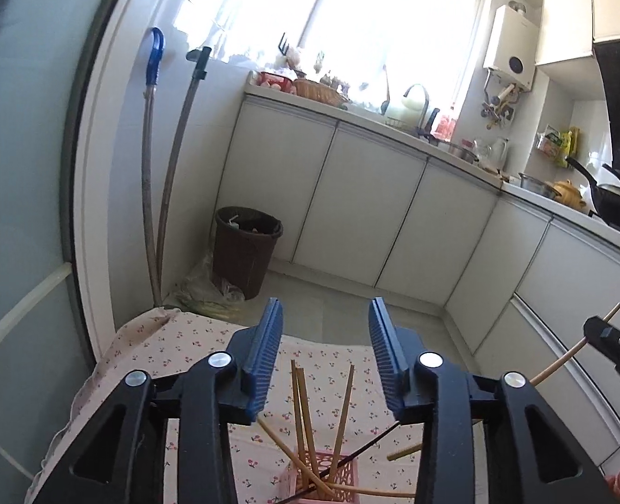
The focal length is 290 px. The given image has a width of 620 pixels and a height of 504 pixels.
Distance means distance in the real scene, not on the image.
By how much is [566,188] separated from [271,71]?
1546mm

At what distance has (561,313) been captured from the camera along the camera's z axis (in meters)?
0.599

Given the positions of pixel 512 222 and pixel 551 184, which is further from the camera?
pixel 551 184

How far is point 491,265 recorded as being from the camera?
1.038 m

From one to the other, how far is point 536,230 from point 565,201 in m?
0.429

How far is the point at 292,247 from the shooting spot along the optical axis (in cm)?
125.4

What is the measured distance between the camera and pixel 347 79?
1473mm

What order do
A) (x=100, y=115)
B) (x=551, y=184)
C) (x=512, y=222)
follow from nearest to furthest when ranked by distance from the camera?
(x=100, y=115), (x=512, y=222), (x=551, y=184)

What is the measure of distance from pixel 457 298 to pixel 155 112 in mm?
1385

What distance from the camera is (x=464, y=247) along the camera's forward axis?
1.194m

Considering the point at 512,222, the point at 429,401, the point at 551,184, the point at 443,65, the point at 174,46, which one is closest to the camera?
the point at 429,401

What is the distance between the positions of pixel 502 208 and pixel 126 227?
1.364 metres

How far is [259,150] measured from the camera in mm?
1094

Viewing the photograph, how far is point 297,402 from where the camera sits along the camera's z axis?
10.75 inches

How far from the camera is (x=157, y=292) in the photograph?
550 mm

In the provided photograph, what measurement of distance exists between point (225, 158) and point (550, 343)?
1371mm

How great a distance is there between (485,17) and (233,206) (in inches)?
78.84

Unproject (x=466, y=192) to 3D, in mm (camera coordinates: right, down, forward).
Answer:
(683, -257, 1095)

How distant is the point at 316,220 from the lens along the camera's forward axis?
47.02 inches

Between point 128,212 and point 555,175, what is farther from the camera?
point 555,175

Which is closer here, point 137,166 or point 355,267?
point 137,166

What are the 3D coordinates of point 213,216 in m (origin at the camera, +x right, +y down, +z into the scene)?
(-0.427, -0.151, 1.200)

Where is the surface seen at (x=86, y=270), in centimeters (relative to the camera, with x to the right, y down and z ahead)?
(-31.2, 3.0, 30.6)
